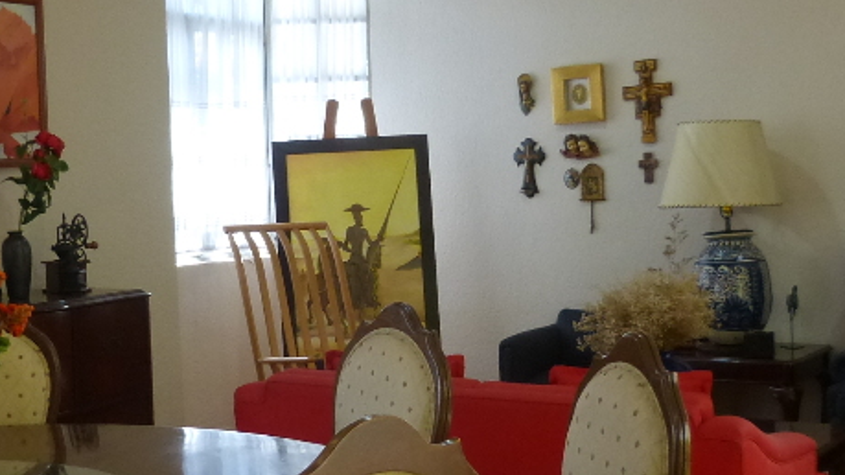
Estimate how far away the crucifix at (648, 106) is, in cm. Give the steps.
Endpoints: (645, 58), (651, 144)
Physical span ≈ 37.7 cm
Span in pixels = √((651 - 645)² + (144 - 58)²) = 86 px
Focal length ≈ 1420 px
Distance = focal length · physical span / span in pixels = 1420 · 37.7 / 86 = 622.5 cm
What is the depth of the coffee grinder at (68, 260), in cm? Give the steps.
Endpoints: (81, 214), (63, 295)
Physical span ≈ 28.3 cm
Span in pixels = √((81 - 63)² + (295 - 214)²) = 83 px
Distance = focal length · physical span / span in pixels = 1420 · 28.3 / 83 = 484.2 cm
